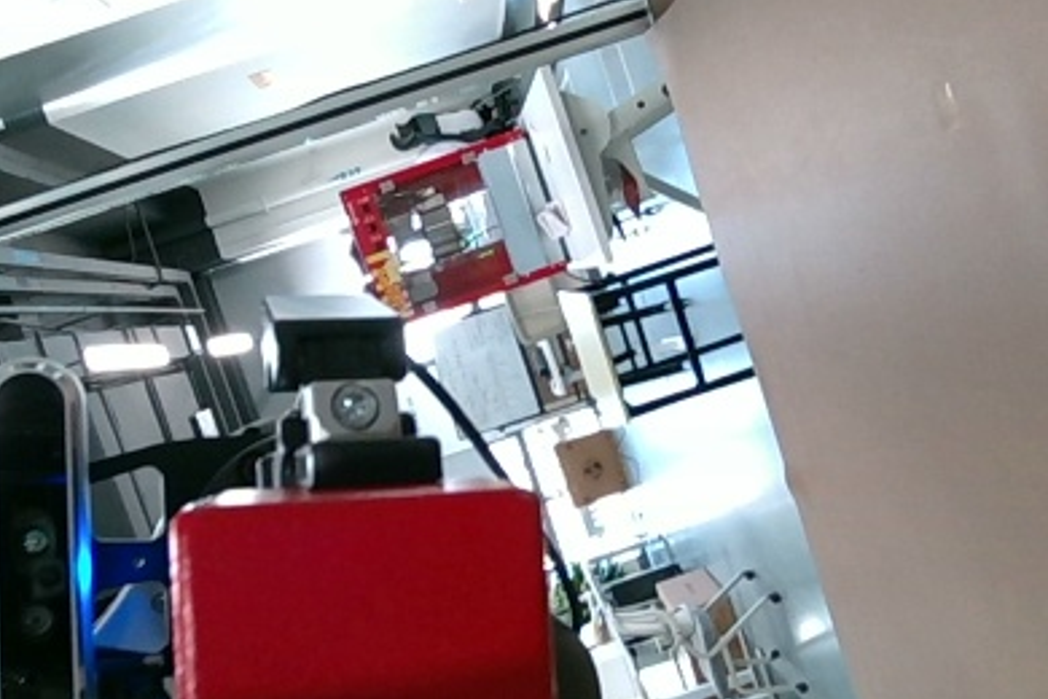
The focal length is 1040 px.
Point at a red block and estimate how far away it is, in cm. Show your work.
Pixel: (361, 633)
Opposite edges: (177, 690), (550, 671)
Size in pixels = sqrt((550 - 177)^2 + (690 - 671)^2) = 373 px
Physical size: about 6.1 cm
Depth = focal length * physical size / size in pixels = 1040 * 6.1 / 373 = 17.0 cm
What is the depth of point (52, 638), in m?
0.30
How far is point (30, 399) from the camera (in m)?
0.31
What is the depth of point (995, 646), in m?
0.91
